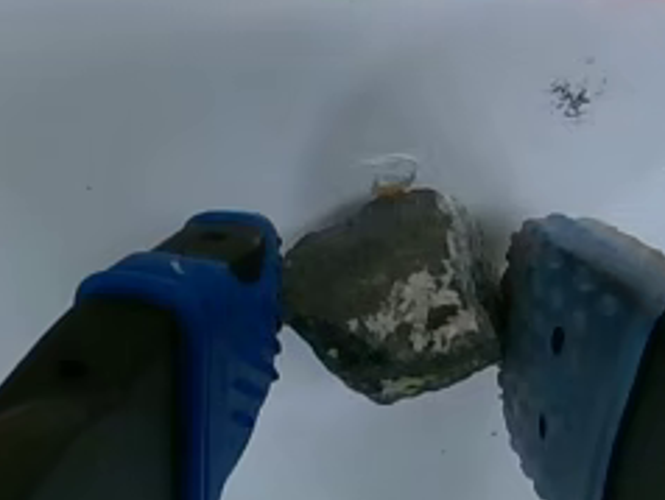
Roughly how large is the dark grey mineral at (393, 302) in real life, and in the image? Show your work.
True size ≈ 2.4 cm
Opposite edges: (310, 348), (482, 254)
Size in pixels = √((482 - 310)² + (348 - 254)²) = 196 px
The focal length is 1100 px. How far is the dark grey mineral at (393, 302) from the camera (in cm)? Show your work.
Depth = focal length · true size / size in pixels = 1100 · 2.4 / 196 = 13.5 cm
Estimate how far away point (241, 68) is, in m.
0.118
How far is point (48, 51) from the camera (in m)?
0.119
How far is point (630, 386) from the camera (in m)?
0.108
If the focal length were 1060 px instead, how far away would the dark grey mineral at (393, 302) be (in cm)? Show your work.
Depth = focal length · true size / size in pixels = 1060 · 2.4 / 196 = 13.0 cm
